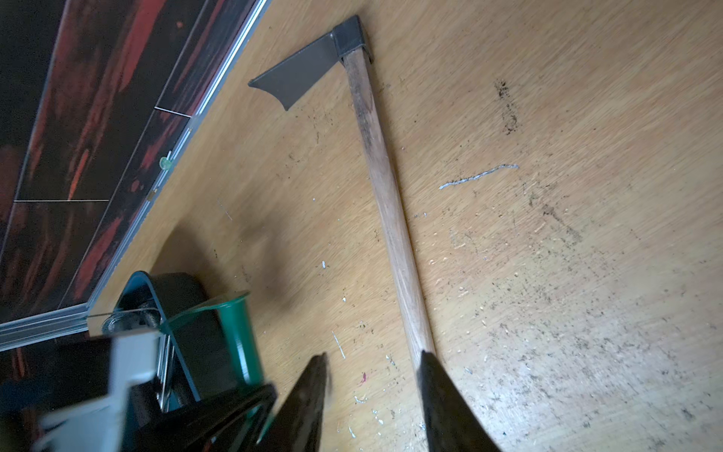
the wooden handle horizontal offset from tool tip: Right by 4.4cm
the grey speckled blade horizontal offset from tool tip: Left by 9.0cm
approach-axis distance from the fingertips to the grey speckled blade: 25.5cm
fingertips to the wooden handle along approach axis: 10.7cm
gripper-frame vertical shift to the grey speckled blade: Up by 9.5cm
